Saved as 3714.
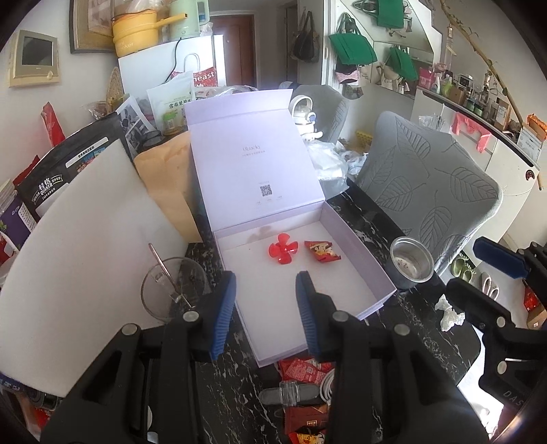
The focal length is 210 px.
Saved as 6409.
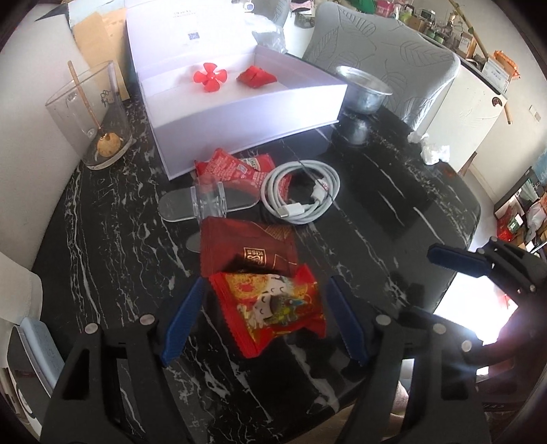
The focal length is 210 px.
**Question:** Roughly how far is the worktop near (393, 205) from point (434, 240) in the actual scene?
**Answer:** 2.4in

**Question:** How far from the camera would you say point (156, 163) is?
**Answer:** 7.6in

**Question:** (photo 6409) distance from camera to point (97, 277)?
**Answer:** 5.0in

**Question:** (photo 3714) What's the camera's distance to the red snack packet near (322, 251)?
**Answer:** 13.8in

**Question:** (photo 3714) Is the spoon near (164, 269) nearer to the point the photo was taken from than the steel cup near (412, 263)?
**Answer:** Yes

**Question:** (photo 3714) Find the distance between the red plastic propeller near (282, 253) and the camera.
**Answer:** 14.1in

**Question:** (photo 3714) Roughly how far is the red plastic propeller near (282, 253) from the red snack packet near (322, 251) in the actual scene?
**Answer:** 2.7in

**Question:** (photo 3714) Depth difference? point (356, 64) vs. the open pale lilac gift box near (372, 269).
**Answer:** 43.2in

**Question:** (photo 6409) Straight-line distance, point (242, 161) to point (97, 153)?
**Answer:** 6.5in

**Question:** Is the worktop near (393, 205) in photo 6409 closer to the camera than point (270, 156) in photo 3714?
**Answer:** Yes

